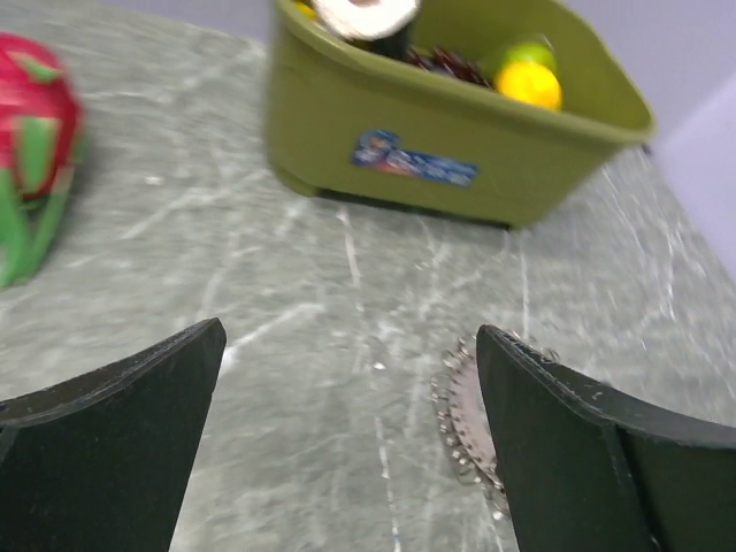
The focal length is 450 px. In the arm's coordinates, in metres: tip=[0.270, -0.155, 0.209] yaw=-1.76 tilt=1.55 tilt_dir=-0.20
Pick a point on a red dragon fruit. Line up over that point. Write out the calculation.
Red dragon fruit: at (39, 104)
Going straight down, the gripper lands at: (249, 477)
Gap right in the image ≈ -0.191 m
Gap up in the image ≈ 0.199 m
Image right, in the arm's axes = (cos(yaw), sin(yaw)) = (cos(-1.76), sin(-1.76)) = (-0.188, -0.982)
Image up, in the arm's axes = (-sin(yaw), cos(yaw)) = (0.982, -0.188)
Move = gap right × image right + gap up × image up = -0.191 × (-0.188, -0.982) + 0.199 × (0.982, -0.188) = (0.231, 0.150) m
New position = tip + move = (0.270, -0.155) + (0.231, 0.150) = (0.501, -0.005) m
Length of the move = √(0.231² + 0.150²) = 0.275 m
Lined up before moving (within 0.02 m)? 0.275 ≥ 0.02, so no
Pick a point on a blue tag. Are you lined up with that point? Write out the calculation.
Blue tag: at (380, 152)
Going straight down, the gripper lands at: (249, 477)
Gap right in the image ≈ 0.055 m
Gap up in the image ≈ 0.253 m
Image right, in the arm's axes = (cos(yaw), sin(yaw)) = (cos(-1.76), sin(-1.76)) = (-0.188, -0.982)
Image up, in the arm's axes = (-sin(yaw), cos(yaw)) = (0.982, -0.188)
Move = gap right × image right + gap up × image up = 0.055 × (-0.188, -0.982) + 0.253 × (0.982, -0.188) = (0.238, -0.102) m
New position = tip + move = (0.270, -0.155) + (0.238, -0.102) = (0.508, -0.257) m
Length of the move = √(0.238² + (-0.102)²) = 0.259 m
Lined up (within 0.02 m)? 0.259 ≥ 0.02, so no
